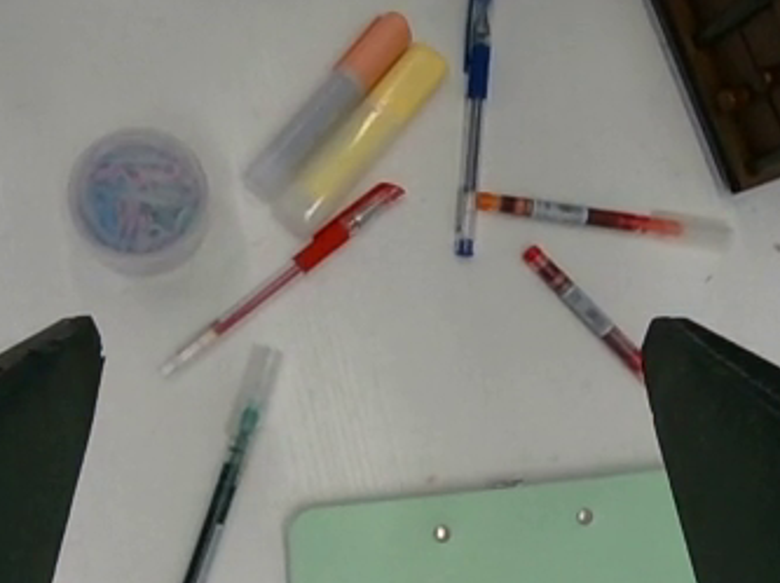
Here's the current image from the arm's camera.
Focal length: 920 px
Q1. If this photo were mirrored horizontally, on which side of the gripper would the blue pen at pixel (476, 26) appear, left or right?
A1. left

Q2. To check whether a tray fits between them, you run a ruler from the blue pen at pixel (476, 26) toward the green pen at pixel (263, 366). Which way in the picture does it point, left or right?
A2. left

